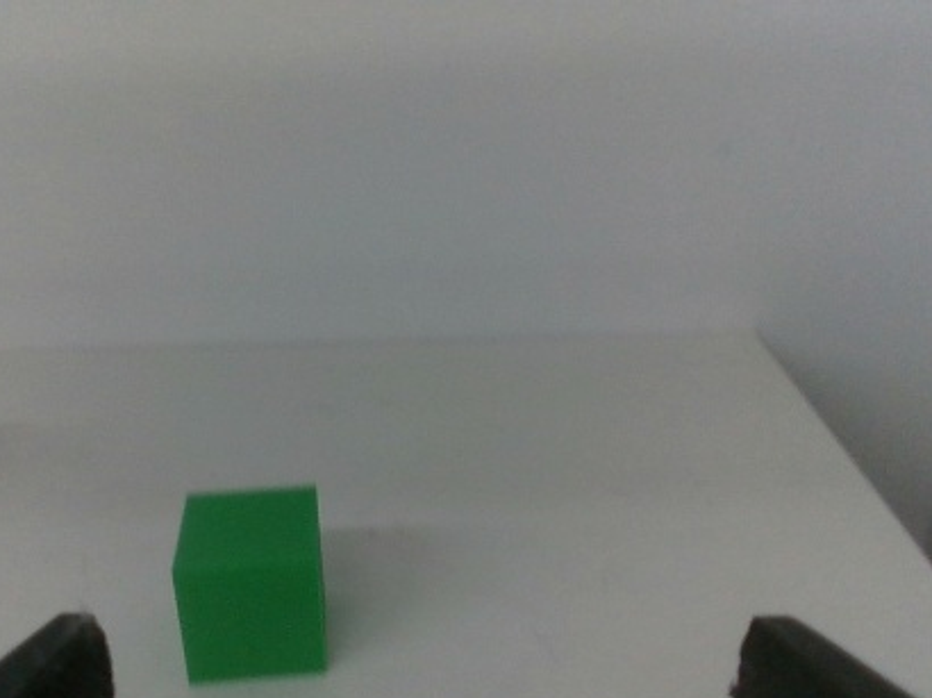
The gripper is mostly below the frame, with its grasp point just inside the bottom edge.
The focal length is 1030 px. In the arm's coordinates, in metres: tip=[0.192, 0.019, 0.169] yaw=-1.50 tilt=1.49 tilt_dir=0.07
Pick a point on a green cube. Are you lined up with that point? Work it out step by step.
Green cube: at (248, 549)
Where the gripper would land if lowered straight down: below the image
Offset right in the image ≈ -0.054 m
Offset up in the image ≈ 0.214 m
Image right, in the arm's axes = (cos(yaw), sin(yaw)) = (cos(-1.50), sin(-1.50)) = (0.071, -0.997)
Image up, in the arm's axes = (-sin(yaw), cos(yaw)) = (0.997, 0.071)
Move = offset right × image right + offset up × image up = -0.054 × (0.071, -0.997) + 0.214 × (0.997, 0.071) = (0.210, 0.069) m
New position = tip + move = (0.192, 0.019) + (0.210, 0.069) = (0.402, 0.088) m
Length of the move = √(0.210² + 0.069²) = 0.221 m
Lined up (within 0.02 m)? 0.221 ≥ 0.02, so no
